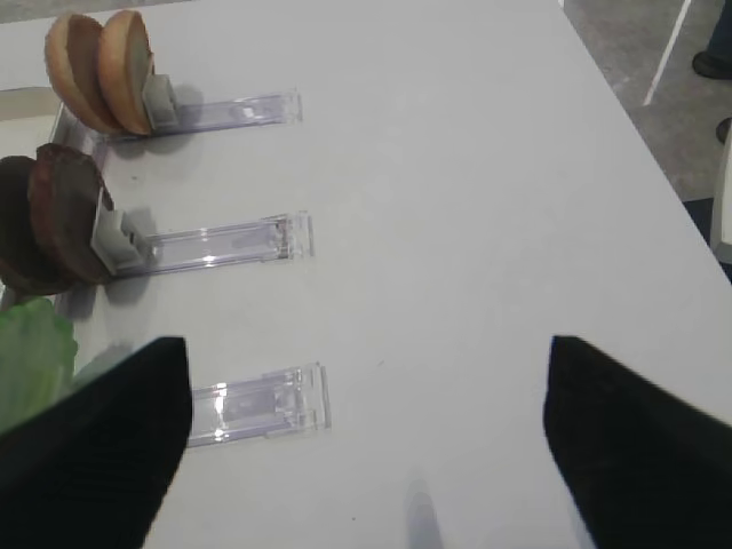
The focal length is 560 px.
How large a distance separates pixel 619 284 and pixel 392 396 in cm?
16.7

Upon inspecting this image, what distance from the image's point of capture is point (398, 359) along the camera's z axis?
33.0 centimetres

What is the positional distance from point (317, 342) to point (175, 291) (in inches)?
4.00

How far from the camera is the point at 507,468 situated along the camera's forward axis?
29.5 centimetres

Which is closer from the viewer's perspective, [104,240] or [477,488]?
[477,488]

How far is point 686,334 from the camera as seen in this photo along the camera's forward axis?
0.341 m

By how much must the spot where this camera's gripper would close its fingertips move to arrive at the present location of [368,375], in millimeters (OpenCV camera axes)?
(0, 44, 202)

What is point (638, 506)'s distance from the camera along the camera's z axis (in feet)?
0.283

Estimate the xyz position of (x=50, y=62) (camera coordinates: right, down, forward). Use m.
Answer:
(-0.212, -0.130, 0.375)

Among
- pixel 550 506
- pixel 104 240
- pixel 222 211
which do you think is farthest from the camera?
pixel 222 211

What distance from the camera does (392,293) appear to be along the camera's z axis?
0.359m

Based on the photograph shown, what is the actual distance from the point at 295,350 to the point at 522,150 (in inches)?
9.46

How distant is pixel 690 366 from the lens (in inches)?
12.92

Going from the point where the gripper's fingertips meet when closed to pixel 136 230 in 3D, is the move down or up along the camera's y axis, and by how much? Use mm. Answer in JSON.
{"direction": "up", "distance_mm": 43}

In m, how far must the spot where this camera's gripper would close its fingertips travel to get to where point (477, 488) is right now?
0.200

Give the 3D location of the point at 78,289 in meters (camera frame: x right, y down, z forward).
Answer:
(-0.187, 0.021, 0.362)

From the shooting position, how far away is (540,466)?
29.6 centimetres

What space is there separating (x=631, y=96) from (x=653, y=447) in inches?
69.97

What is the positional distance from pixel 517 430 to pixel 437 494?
56 mm

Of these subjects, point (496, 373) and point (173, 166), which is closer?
point (496, 373)

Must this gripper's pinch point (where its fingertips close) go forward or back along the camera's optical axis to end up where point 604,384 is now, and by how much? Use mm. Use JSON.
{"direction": "back", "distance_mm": 26}

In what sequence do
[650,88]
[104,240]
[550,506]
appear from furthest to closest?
[650,88]
[104,240]
[550,506]

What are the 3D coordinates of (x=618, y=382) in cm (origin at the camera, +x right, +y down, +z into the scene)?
(4.2, 2.1, 9.6)

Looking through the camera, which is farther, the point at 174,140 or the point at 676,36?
the point at 676,36

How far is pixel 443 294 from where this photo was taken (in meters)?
0.358

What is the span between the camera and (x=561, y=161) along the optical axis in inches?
17.01

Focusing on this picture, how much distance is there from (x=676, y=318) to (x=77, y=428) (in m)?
0.354
